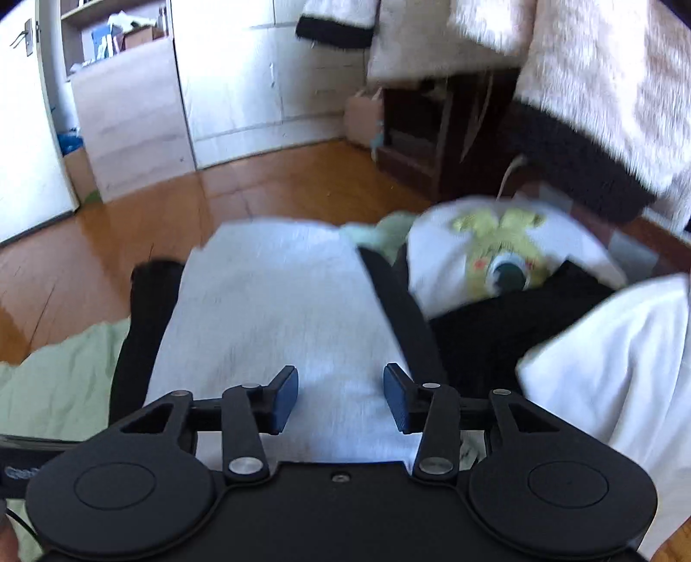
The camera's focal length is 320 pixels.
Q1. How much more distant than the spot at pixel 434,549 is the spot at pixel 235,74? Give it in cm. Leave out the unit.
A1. 94.4

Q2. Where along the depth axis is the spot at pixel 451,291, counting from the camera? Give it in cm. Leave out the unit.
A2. 34.0

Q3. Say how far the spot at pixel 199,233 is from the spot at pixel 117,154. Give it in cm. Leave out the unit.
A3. 73.5

